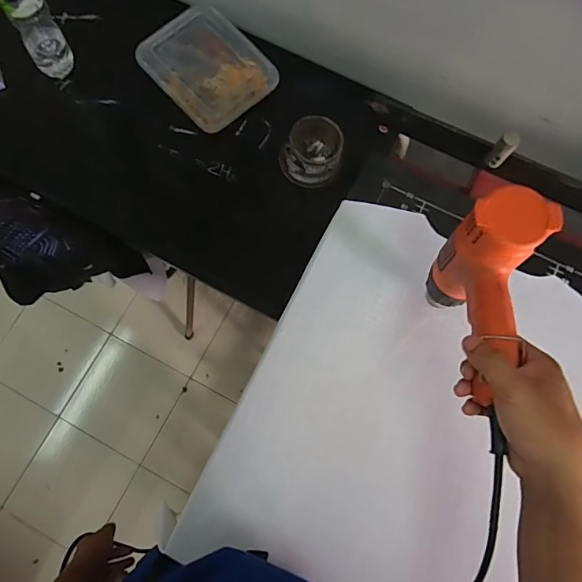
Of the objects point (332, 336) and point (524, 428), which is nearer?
point (524, 428)

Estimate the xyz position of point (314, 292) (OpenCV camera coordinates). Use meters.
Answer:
(0.030, 0.004, 0.601)

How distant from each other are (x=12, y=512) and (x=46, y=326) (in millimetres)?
597

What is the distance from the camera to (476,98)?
0.78m

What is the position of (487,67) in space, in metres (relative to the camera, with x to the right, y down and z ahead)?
(0.304, -0.348, 0.732)

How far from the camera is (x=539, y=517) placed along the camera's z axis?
1.114 ft

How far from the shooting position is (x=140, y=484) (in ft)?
4.47

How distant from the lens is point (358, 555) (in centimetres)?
51.9

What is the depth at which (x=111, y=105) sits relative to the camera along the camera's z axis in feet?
2.74

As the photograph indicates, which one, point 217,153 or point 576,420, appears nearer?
point 576,420

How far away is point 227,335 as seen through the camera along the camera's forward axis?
4.953 ft

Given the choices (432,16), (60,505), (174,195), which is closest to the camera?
(432,16)

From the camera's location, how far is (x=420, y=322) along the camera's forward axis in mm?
595

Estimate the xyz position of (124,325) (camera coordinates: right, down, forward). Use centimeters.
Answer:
(-59.4, 12.6, 152.3)

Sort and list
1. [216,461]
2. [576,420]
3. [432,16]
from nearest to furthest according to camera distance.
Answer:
1. [576,420]
2. [216,461]
3. [432,16]

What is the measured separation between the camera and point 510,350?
38.0cm

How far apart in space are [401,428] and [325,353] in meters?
0.13

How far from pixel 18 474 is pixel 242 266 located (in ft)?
3.96

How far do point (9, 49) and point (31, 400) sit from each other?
1108 millimetres

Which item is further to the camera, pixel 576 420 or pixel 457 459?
pixel 457 459

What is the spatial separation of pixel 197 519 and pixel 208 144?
588 mm

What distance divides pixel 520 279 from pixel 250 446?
433 millimetres

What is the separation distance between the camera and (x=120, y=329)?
152.1 centimetres
